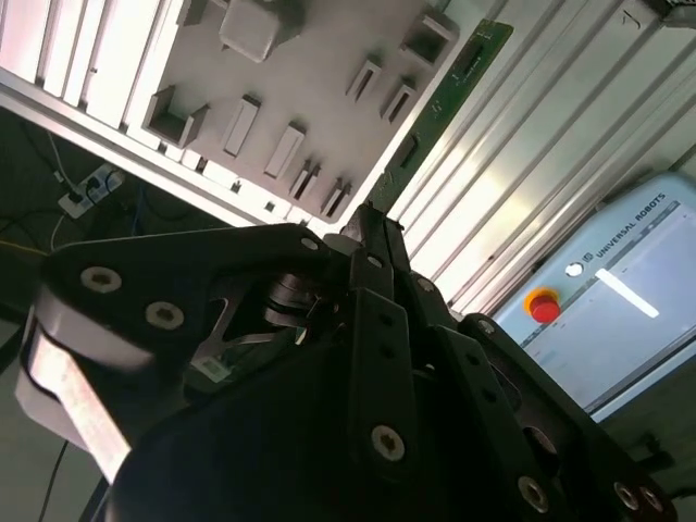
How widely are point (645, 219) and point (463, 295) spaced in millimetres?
196

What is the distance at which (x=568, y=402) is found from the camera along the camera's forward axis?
10.4 cm

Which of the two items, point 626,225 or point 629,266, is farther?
point 629,266

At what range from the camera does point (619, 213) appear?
408 mm

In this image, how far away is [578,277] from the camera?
44.9 centimetres

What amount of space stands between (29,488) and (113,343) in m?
1.74

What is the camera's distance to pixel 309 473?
6.2 cm

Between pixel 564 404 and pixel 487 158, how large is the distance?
0.35 meters

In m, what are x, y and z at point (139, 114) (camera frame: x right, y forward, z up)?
(-0.197, 0.408, 0.136)

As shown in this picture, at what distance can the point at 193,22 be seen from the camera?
34.5cm

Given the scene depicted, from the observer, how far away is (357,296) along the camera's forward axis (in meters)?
0.10

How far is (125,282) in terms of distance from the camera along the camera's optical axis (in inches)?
2.99

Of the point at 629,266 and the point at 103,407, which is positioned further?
the point at 629,266

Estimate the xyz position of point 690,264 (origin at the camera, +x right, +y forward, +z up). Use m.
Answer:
(0.357, 0.443, -0.007)

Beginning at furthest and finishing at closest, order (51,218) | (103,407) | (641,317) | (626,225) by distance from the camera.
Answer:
(51,218) > (641,317) > (626,225) > (103,407)

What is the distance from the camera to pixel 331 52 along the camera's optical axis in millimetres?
369

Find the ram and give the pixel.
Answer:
(462,71)
